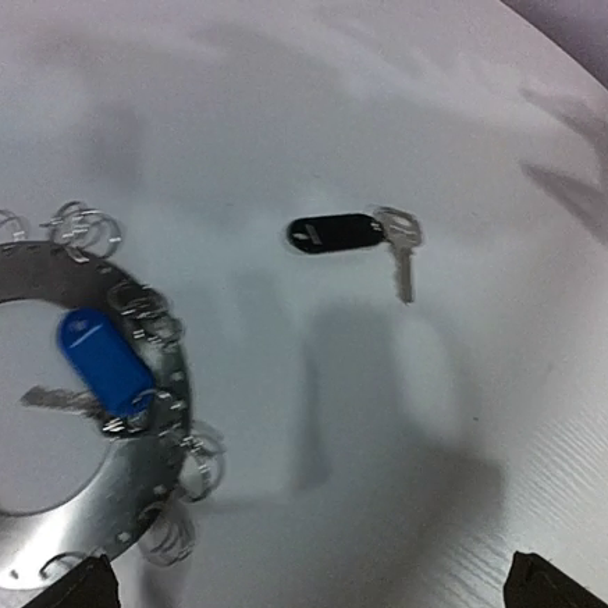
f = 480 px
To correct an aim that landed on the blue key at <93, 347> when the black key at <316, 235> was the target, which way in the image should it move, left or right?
right

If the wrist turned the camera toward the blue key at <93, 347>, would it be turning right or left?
left

